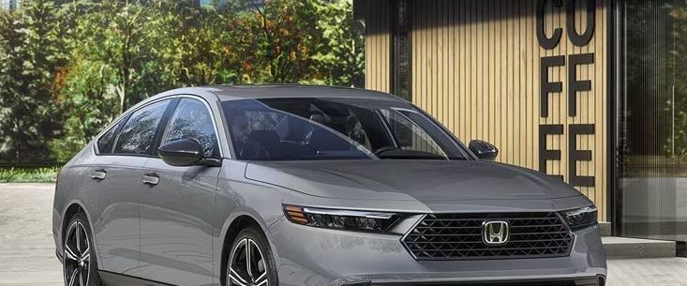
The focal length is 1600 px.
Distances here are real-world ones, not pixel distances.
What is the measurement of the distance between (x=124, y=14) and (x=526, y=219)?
61627mm

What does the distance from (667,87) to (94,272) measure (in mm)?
8008

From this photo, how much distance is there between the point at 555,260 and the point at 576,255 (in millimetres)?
152

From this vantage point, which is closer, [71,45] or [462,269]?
[462,269]

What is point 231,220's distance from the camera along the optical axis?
29.0 feet

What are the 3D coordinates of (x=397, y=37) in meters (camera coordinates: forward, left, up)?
(21.96, -0.75, 1.44)

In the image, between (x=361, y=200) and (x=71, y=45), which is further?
(x=71, y=45)

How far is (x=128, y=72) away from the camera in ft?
224

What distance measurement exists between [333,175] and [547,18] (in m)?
10.5

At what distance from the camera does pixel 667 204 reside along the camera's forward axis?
16.8 metres

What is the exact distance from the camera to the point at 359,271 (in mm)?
8033

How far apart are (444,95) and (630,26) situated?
404cm

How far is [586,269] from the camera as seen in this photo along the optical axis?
8.53 meters

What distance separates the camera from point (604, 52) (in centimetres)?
1764

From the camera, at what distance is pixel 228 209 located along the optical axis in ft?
29.1

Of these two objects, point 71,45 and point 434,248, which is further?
point 71,45

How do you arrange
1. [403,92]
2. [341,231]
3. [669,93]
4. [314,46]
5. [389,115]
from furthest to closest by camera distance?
1. [314,46]
2. [403,92]
3. [669,93]
4. [389,115]
5. [341,231]

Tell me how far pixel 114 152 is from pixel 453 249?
339 cm

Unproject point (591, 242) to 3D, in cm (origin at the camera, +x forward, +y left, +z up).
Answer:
(866, -135, -54)

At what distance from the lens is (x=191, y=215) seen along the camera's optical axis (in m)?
9.34

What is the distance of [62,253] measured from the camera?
11356mm

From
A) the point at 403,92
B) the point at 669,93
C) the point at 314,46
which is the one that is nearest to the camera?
the point at 669,93

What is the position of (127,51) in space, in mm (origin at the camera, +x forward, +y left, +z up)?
(67447, 9046, 3855)
